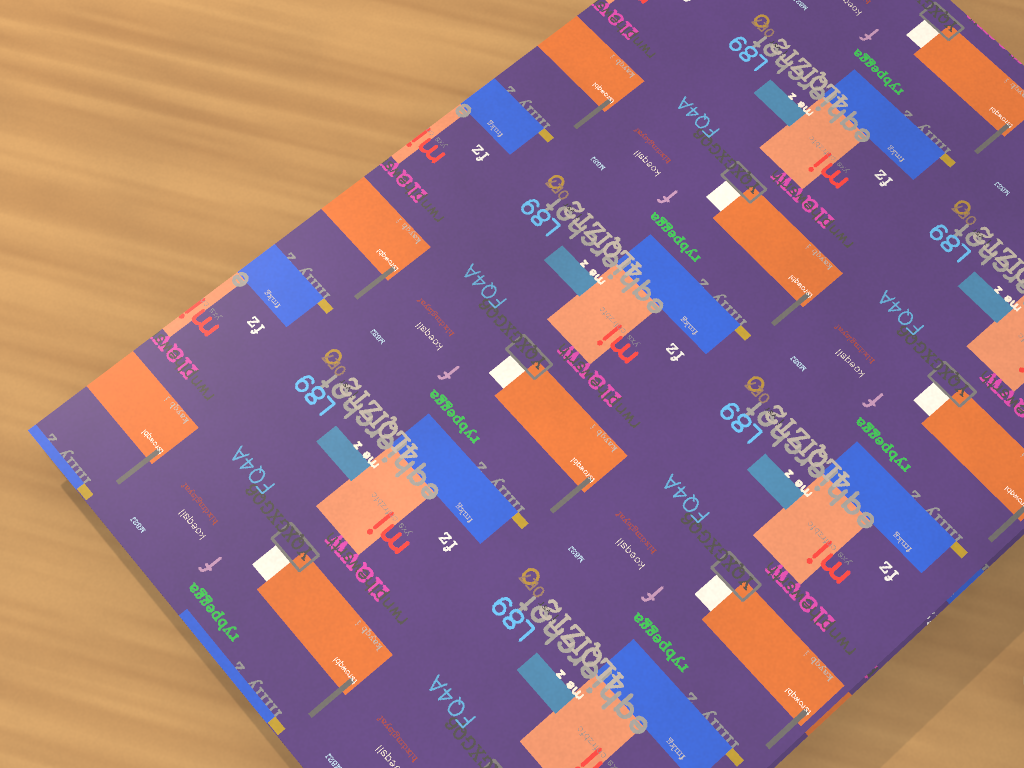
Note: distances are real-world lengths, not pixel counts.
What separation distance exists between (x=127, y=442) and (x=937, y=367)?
0.611ft

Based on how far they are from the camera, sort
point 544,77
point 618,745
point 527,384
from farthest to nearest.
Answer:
point 544,77 → point 527,384 → point 618,745

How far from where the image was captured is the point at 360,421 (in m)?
0.379

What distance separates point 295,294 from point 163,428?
4.4cm

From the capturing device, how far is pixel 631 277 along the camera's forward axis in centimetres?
39.2

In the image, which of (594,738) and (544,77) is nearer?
(594,738)

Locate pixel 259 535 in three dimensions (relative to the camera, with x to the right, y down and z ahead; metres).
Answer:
(-0.056, 0.034, 0.369)

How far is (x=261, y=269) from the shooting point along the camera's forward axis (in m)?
0.392

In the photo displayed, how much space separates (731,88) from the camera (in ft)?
1.346

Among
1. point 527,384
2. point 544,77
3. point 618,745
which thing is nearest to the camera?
point 618,745

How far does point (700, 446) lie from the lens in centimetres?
37.7

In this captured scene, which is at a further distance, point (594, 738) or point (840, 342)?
point (840, 342)

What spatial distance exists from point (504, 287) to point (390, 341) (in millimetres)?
30

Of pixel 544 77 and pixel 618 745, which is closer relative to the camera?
pixel 618 745

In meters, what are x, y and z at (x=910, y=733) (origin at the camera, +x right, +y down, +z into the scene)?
(0.088, 0.077, 0.368)

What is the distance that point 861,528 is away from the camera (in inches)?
14.59

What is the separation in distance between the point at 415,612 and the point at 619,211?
10.8 centimetres

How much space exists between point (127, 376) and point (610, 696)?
13.2 centimetres

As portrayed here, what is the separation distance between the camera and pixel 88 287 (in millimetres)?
405

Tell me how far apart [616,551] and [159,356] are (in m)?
0.114

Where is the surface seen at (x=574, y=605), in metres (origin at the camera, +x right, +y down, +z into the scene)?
(0.014, 0.048, 0.364)

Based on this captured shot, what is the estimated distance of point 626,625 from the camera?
1.190 feet

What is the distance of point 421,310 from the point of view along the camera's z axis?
15.31 inches
